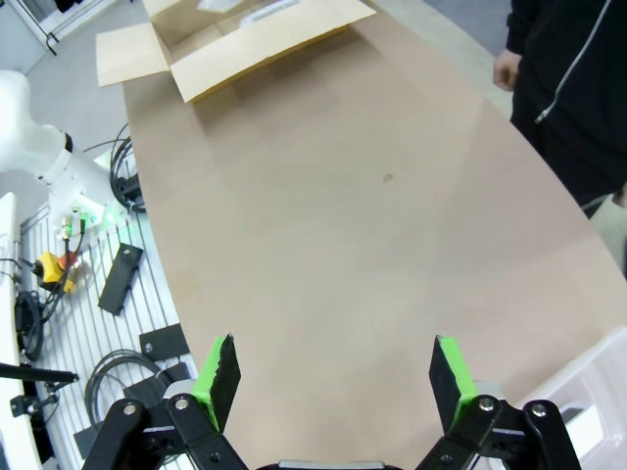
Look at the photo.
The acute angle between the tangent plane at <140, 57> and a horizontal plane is 23°.
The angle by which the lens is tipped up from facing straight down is 23°.
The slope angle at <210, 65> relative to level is 1°.
